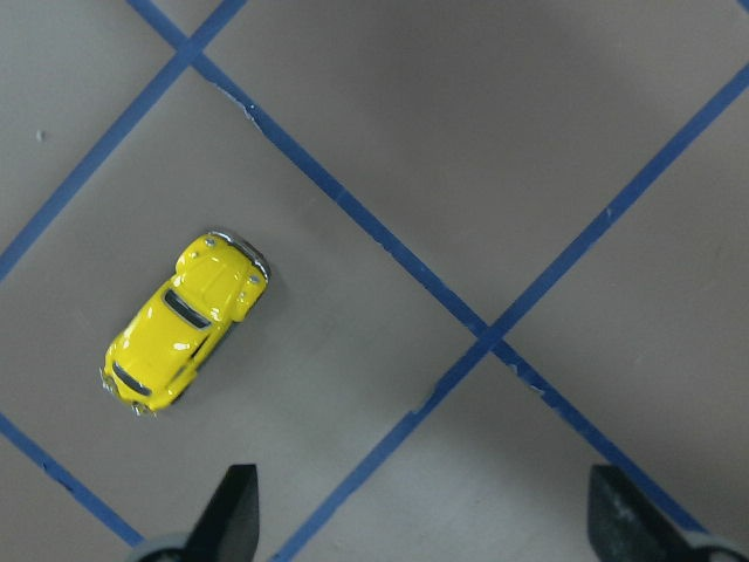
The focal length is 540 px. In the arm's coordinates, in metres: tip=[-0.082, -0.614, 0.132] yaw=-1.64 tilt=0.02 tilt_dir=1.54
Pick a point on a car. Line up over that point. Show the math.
Car: at (186, 322)
Going straight down, the gripper lands at: (405, 361)
Offset right in the image ≈ -0.115 m
Offset up in the image ≈ 0.024 m
Image right, in the arm's axes = (cos(yaw), sin(yaw)) = (cos(-1.64), sin(-1.64)) = (-0.069, -0.998)
Image up, in the arm's axes = (-sin(yaw), cos(yaw)) = (0.998, -0.069)
Move = offset right × image right + offset up × image up = -0.115 × (-0.069, -0.998) + 0.024 × (0.998, -0.069) = (0.032, 0.113) m
Goal = tip + move = (-0.082, -0.614) + (0.032, 0.113) = (-0.050, -0.501) m
Length of the move = √(0.032² + 0.113²) = 0.117 m
Lined up to begin with (within 0.02 m)? 0.117 ≥ 0.02, so no
